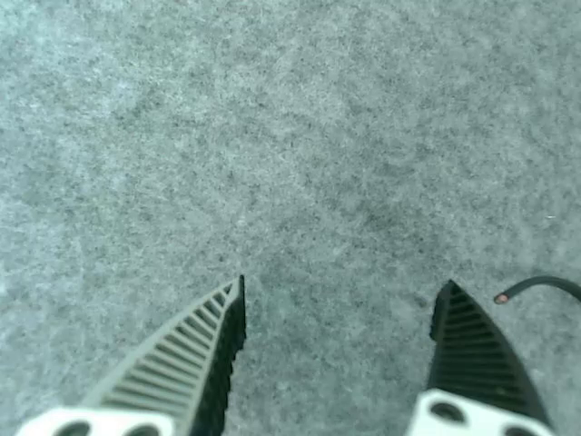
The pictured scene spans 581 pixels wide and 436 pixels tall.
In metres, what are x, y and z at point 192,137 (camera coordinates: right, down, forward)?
(-0.037, -0.031, 0.159)

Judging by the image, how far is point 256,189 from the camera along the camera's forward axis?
16.1cm

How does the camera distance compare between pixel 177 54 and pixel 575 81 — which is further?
pixel 575 81

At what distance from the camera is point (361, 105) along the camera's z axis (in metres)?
0.174

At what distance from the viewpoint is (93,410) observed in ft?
0.237

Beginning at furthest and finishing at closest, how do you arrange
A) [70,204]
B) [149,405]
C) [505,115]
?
[505,115]
[70,204]
[149,405]

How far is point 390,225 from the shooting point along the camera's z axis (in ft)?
0.558

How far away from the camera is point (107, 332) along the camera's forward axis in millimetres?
144

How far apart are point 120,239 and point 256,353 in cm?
6.5

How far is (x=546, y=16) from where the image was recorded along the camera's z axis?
20.1 centimetres

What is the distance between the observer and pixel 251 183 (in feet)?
0.527

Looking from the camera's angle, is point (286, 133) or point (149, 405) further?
point (286, 133)

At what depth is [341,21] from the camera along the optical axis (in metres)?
0.178

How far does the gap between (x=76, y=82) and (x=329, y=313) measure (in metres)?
0.130

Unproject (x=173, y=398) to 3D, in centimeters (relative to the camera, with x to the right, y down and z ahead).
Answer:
(-2.2, 3.4, 7.8)

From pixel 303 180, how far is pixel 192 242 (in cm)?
5.0

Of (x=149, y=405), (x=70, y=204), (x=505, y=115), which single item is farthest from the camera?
(x=505, y=115)

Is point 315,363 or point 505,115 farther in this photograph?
point 505,115

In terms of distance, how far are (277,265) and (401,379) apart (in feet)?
0.219

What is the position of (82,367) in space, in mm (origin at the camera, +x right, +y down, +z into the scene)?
(-71, 51, 141)

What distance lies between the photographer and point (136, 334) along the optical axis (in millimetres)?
146

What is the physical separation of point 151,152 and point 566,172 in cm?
18.5
